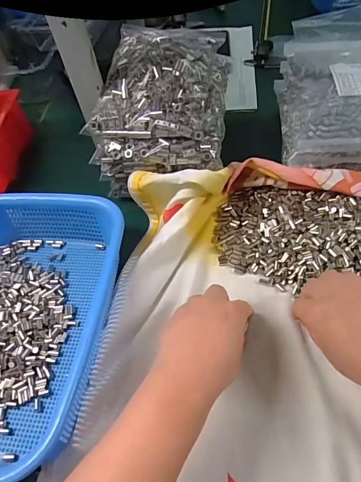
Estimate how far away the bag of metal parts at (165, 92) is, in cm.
46.7
